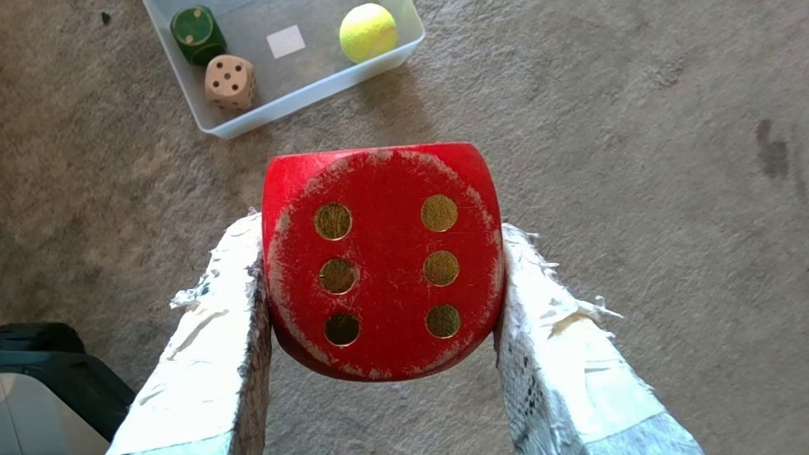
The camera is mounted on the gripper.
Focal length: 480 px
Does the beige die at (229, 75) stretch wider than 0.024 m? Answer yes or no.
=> yes
